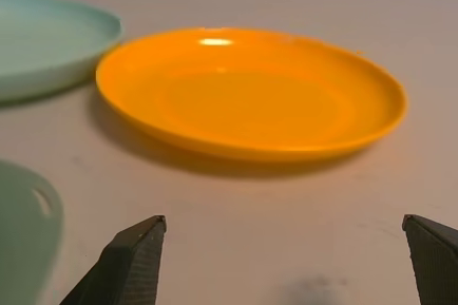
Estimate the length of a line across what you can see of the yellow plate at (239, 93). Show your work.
Actual span ≈ 17.9 cm
Endpoints: (98, 81), (406, 109)
Span in the image = √((406 - 98)² + (109 - 81)²) = 309 px
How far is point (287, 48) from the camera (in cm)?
32.0
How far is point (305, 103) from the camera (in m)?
0.273
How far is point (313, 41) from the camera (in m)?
0.317
